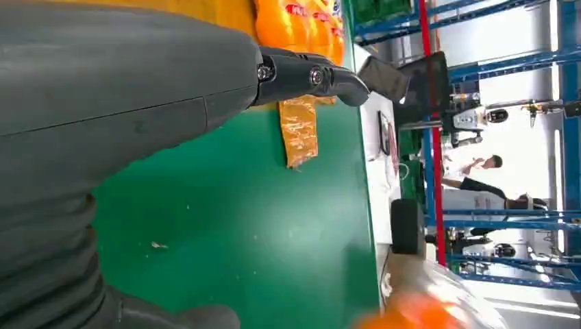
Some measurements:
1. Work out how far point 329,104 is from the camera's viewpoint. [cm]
68.9cm
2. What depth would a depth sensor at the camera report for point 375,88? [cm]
91.6cm
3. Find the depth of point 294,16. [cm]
43.5cm
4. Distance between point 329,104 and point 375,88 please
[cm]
29.9cm
